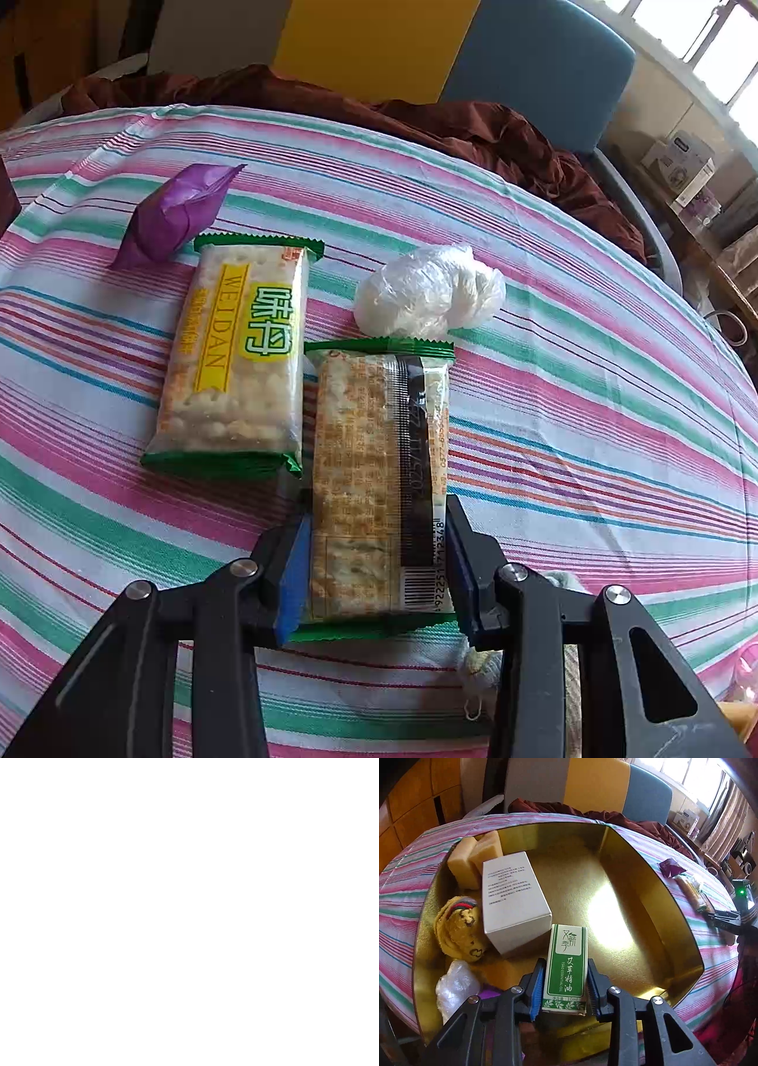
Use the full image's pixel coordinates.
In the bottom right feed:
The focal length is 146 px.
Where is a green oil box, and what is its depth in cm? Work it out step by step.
Position in the image: (565, 966)
Opposite edges: (546, 967), (586, 971)
Apparent span = sqrt((586 - 546)^2 + (971 - 967)^2) = 40 px
Physical span ≈ 2.8 cm
Depth = focal length * physical span / apparent span = 146 * 2.8 / 40 = 10.2 cm
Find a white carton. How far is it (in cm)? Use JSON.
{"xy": [514, 902], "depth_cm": 10.4}
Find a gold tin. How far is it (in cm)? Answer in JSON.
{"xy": [651, 881], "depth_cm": 16.5}
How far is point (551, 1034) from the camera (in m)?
0.105
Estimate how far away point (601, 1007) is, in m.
0.067
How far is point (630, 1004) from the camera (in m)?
0.062
